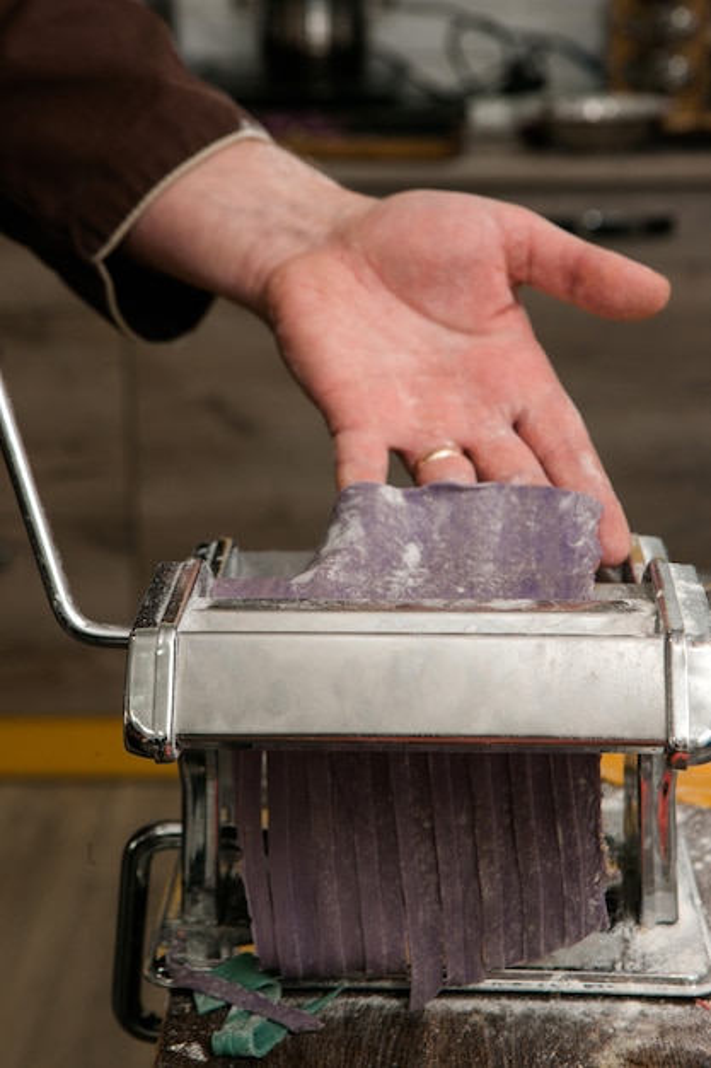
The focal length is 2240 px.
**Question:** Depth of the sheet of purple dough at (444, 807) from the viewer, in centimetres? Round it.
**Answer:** 87

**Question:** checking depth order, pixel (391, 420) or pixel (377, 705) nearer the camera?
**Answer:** pixel (377, 705)

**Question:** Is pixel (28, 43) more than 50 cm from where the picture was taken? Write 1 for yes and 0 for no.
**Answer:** 1

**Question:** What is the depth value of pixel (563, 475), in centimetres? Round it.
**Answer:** 99

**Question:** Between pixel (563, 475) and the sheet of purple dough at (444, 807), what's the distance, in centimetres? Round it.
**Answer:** 19

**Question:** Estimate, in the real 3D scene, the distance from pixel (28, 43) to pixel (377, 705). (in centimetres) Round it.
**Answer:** 52

